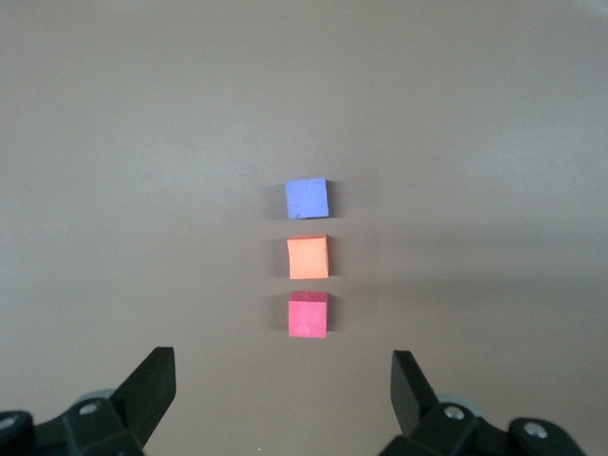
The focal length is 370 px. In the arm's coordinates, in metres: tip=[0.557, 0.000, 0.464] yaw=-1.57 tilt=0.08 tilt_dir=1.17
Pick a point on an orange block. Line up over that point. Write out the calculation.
Orange block: at (309, 261)
Going straight down, the gripper lands at: (321, 257)
Error right in the picture ≈ -0.019 m
Error up in the picture ≈ -0.007 m
Picture right, in the arm's axes = (cos(yaw), sin(yaw)) = (cos(-1.57), sin(-1.57)) = (0.001, -1.000)
Picture up, in the arm's axes = (-sin(yaw), cos(yaw)) = (1.000, 0.001)
Move = error right × picture right + error up × picture up = -0.019 × (0.001, -1.000) + (-0.007) × (1.000, 0.001) = (-0.007, 0.019) m
Goal = tip + move = (0.557, 0.000) + (-0.007, 0.019) = (0.550, 0.019) m
Distance to move = √((-0.007)² + 0.019²) = 0.02025 m
Lined up before the move (within 0.02 m)? 0.02025 ≥ 0.02, so no
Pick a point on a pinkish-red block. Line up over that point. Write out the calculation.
Pinkish-red block: at (307, 304)
Going straight down, the gripper lands at: (321, 257)
Error right in the picture ≈ -0.024 m
Error up in the picture ≈ -0.075 m
Picture right, in the arm's axes = (cos(yaw), sin(yaw)) = (cos(-1.57), sin(-1.57)) = (0.001, -1.000)
Picture up, in the arm's axes = (-sin(yaw), cos(yaw)) = (1.000, 0.001)
Move = error right × picture right + error up × picture up = -0.024 × (0.001, -1.000) + (-0.075) × (1.000, 0.001) = (-0.075, 0.024) m
Goal = tip + move = (0.557, 0.000) + (-0.075, 0.024) = (0.482, 0.024) m
Distance to move = √((-0.075)² + 0.024²) = 0.079 m
Lined up before the move (within 0.02 m)? 0.079 ≥ 0.02, so no
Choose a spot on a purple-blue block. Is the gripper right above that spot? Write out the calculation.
Purple-blue block: at (307, 195)
Going straight down, the gripper lands at: (321, 257)
Error right in the picture ≈ -0.020 m
Error up in the picture ≈ 0.096 m
Picture right, in the arm's axes = (cos(yaw), sin(yaw)) = (cos(-1.57), sin(-1.57)) = (0.001, -1.000)
Picture up, in the arm's axes = (-sin(yaw), cos(yaw)) = (1.000, 0.001)
Move = error right × picture right + error up × picture up = -0.020 × (0.001, -1.000) + 0.096 × (1.000, 0.001) = (0.096, 0.020) m
Goal = tip + move = (0.557, 0.000) + (0.096, 0.020) = (0.653, 0.020) m
Distance to move = √(0.096² + 0.020²) = 0.098 m
Lined up (within 0.02 m)? 0.098 ≥ 0.02, so no
